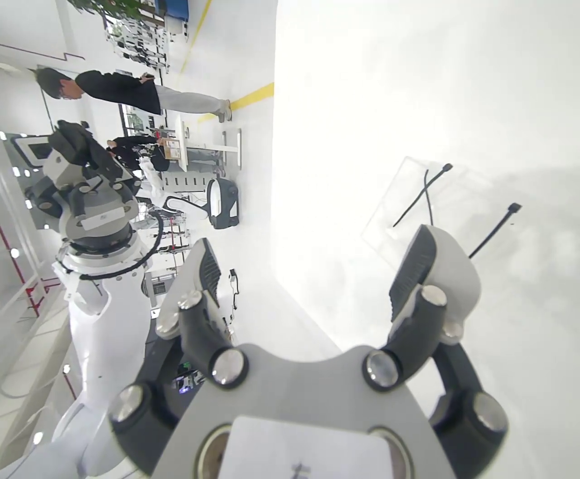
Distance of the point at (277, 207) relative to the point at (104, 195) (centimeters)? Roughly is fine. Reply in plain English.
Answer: distance from the point at (104, 195) to the point at (277, 207) is roughly 28 cm
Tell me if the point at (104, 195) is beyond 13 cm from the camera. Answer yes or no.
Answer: yes
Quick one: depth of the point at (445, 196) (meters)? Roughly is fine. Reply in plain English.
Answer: The point at (445, 196) appears at a camera distance of 0.18 m.
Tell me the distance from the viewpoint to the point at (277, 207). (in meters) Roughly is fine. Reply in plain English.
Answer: Along the camera's viewing axis, the point at (277, 207) is 0.46 m out.
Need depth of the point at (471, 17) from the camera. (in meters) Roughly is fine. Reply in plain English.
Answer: From the lens, the point at (471, 17) is about 0.16 m away.
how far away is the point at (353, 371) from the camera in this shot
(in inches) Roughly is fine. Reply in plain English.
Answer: The estimated depth of the point at (353, 371) from the camera is 2 in.
